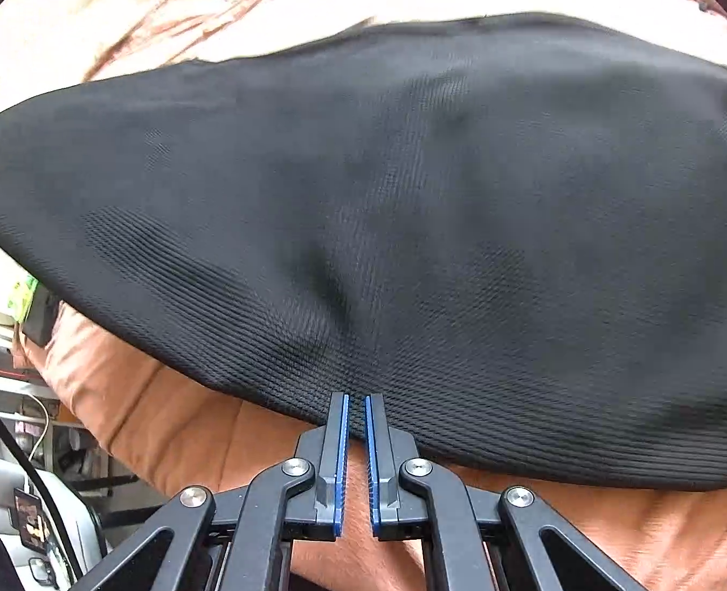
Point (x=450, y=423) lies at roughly 11.8 cm from the camera.
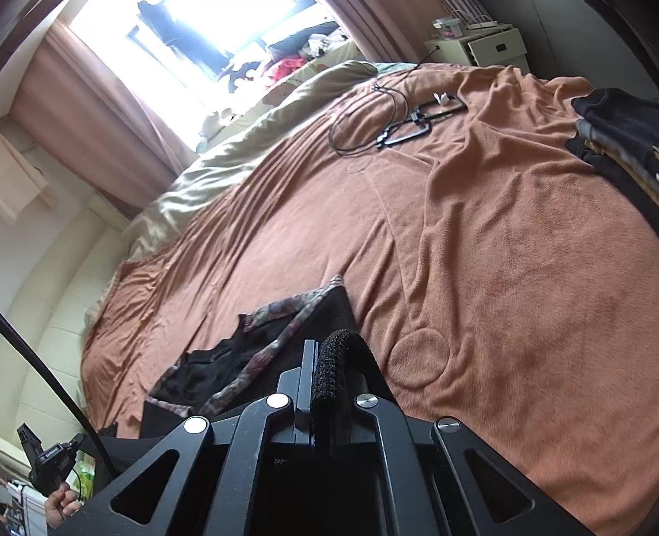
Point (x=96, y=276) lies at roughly 112.1 cm from the camera.
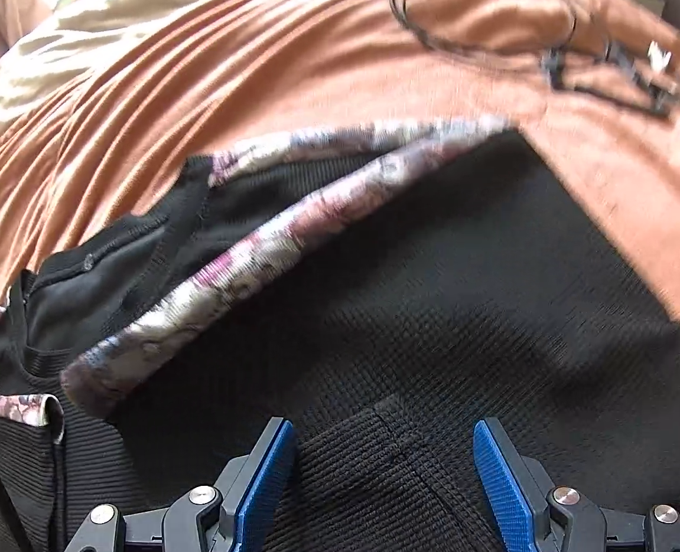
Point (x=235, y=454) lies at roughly 12.2 cm from the camera.
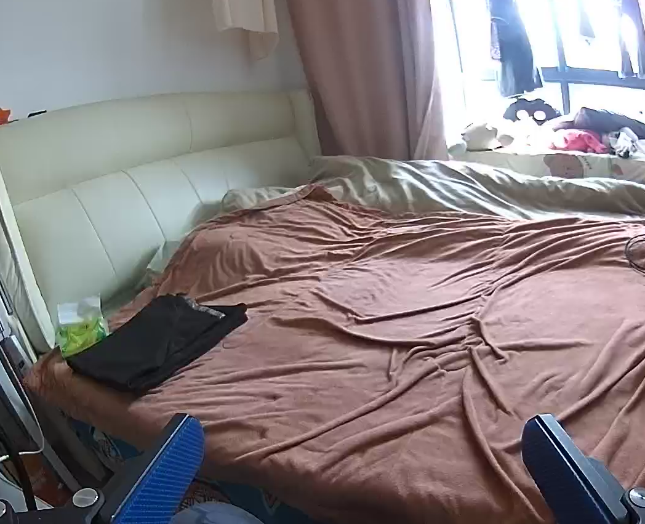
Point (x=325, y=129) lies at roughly 209.1 cm from the camera.
